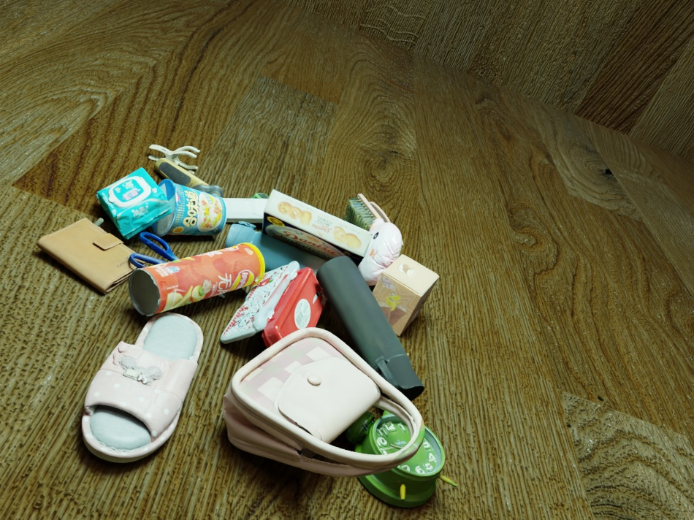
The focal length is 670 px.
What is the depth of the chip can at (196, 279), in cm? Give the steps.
Edge pixels: (129, 295), (265, 262)
Physical size across the view ≈ 21.1 cm
Size in the image = √((265 − 129)² + (295 − 262)²) = 140 px
Distance from the camera = focal length × physical size ÷ size in the image = 670 × 21.1 ÷ 140 = 101.0 cm
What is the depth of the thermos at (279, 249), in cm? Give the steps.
Edge pixels: (229, 226), (317, 269)
Physical size across the view ≈ 16.8 cm
Size in the image = √((317 − 229)² + (269 − 226)²) = 98 px
Distance from the camera = focal length × physical size ÷ size in the image = 670 × 16.8 ÷ 98 = 114.9 cm
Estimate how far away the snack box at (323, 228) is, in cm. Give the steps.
Edge pixels: (264, 209), (365, 253)
Physical size across the view ≈ 19.1 cm
Size in the image = √((365 − 264)² + (253 − 209)²) = 110 px
Distance from the camera = focal length × physical size ÷ size in the image = 670 × 19.1 ÷ 110 = 116.3 cm
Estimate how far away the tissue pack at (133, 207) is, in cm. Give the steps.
Edge pixels: (111, 219), (160, 187)
Physical size across the view ≈ 9.7 cm
Size in the image = √((160 − 111)² + (219 − 187)²) = 59 px
Distance from the camera = focal length × physical size ÷ size in the image = 670 × 9.7 ÷ 59 = 110.2 cm
